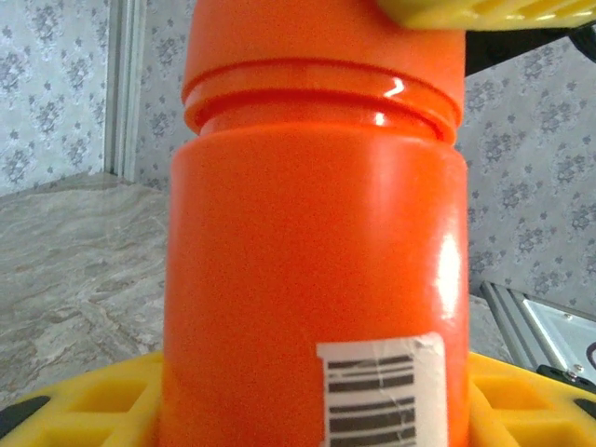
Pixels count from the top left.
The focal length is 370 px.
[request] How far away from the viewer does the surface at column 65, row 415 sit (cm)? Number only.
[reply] 5.7
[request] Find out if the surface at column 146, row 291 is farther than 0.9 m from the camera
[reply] no
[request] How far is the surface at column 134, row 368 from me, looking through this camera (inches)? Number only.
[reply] 2.8
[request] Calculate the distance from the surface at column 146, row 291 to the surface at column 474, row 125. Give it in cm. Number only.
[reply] 53.2
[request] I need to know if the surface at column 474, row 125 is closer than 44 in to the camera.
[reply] yes
